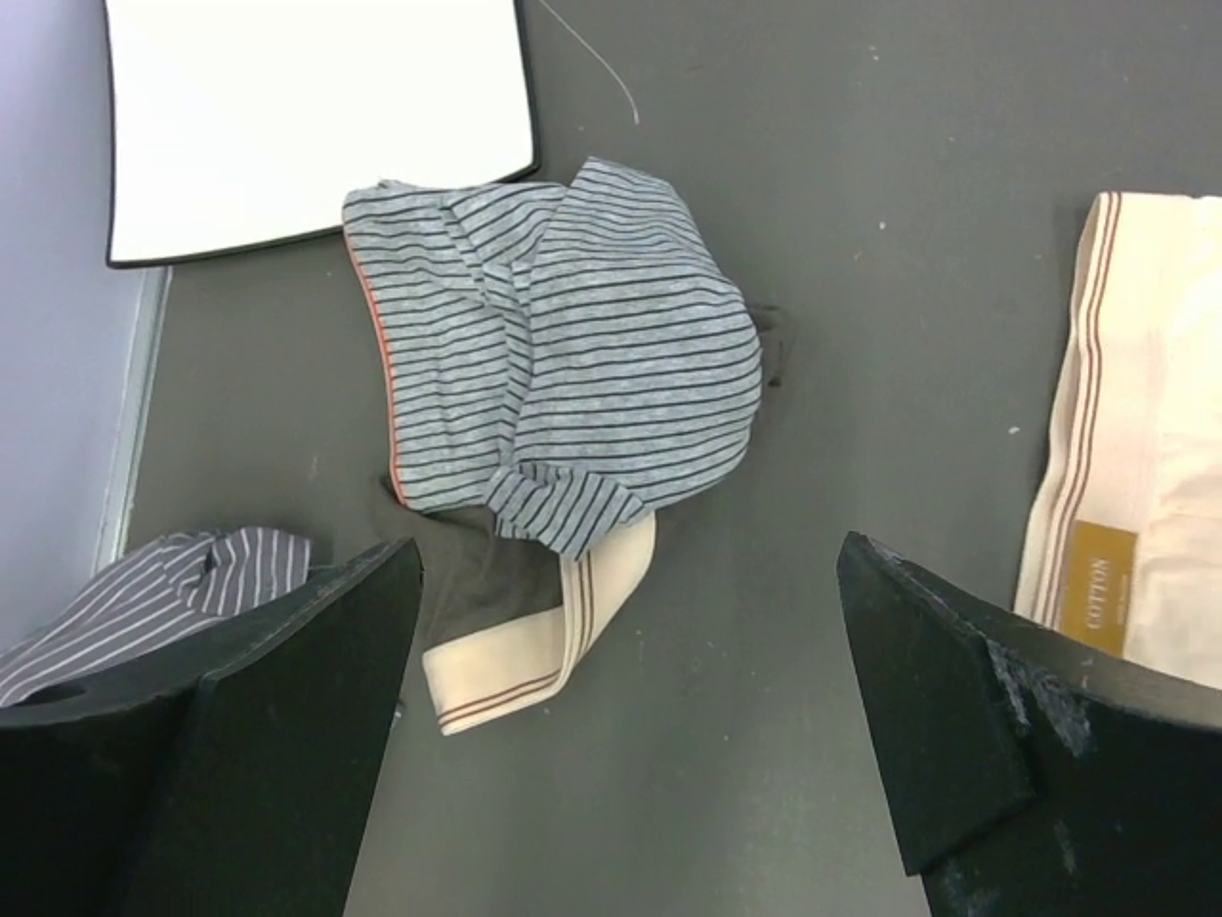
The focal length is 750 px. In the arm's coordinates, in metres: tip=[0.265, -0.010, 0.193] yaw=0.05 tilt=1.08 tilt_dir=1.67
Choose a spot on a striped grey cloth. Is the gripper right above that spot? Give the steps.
Striped grey cloth: at (180, 583)
Where the gripper would land: (672, 587)
Offset right in the picture ≈ -0.200 m
Offset up in the picture ≈ 0.001 m
Picture right, in the arm's axes = (cos(yaw), sin(yaw)) = (cos(0.05), sin(0.05)) = (0.999, 0.050)
Picture up, in the arm's axes = (-sin(yaw), cos(yaw)) = (-0.050, 0.999)
Move = offset right · picture right + offset up · picture up = -0.200 · (0.999, 0.050) + 0.001 · (-0.050, 0.999) = (-0.200, -0.009) m
Goal = tip + move = (0.265, -0.010) + (-0.200, -0.009) = (0.065, -0.019) m
Distance to move = √((-0.200)² + (-0.009)²) = 0.200 m
Lined up (within 0.02 m)? 0.200 ≥ 0.02, so no
